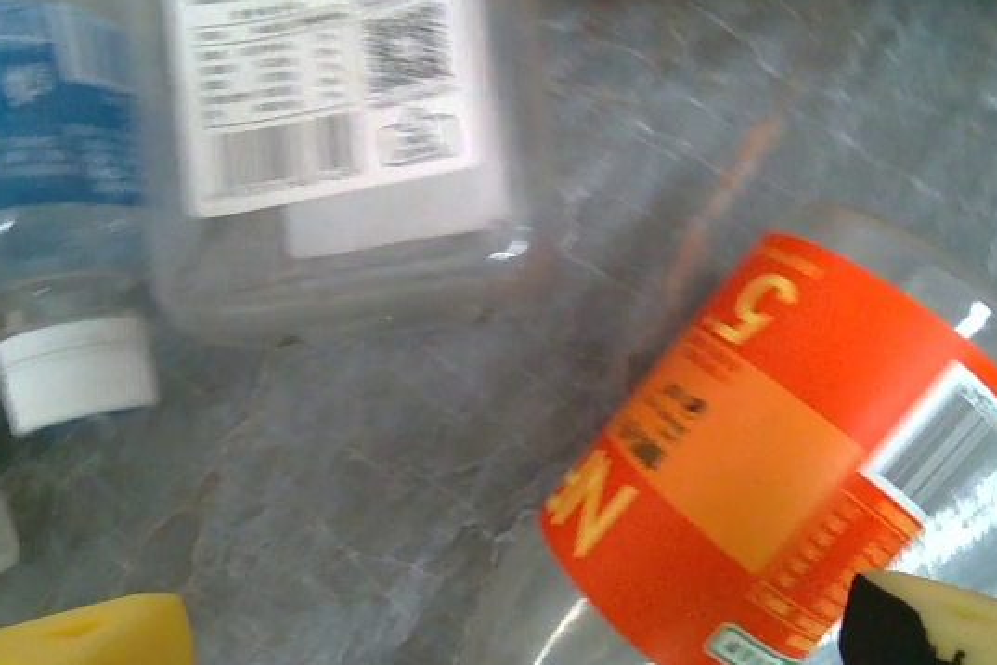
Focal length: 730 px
Which of the white barcode label @ (327, 78) or the orange-red label @ (791, 469) would come nearer the other if slid rightward in the camera's view?
(A) the white barcode label (B) the orange-red label
(A)
From which side should air be blown at the orange-red label @ (791, 469) to move it away from the photo's middle, left or right?
(A) right (B) left
(B)
Pushing the white barcode label @ (327, 78) leftward: does that bring it nearer the image centre?
(A) no (B) yes
(A)
